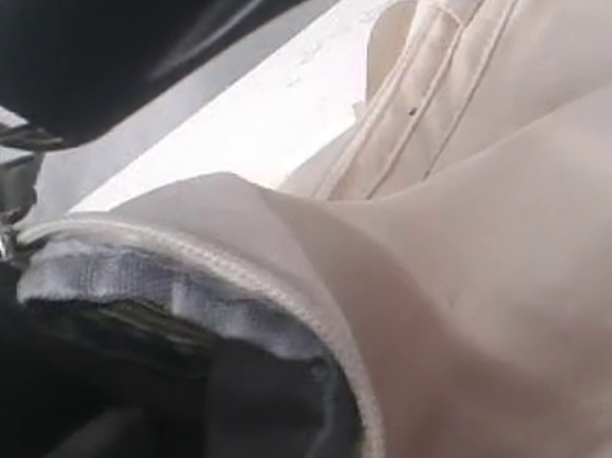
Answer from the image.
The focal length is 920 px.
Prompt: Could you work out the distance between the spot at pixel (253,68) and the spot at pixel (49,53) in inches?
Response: 21

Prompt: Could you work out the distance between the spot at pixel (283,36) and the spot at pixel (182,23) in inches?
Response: 21

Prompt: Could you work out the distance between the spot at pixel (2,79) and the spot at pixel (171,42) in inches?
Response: 1

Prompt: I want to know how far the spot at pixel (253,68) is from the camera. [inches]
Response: 26

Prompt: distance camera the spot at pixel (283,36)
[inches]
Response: 26

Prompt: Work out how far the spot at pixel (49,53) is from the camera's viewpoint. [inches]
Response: 5

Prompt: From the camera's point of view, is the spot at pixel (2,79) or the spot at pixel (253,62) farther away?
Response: spot at pixel (253,62)

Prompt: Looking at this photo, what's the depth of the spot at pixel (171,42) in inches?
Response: 5

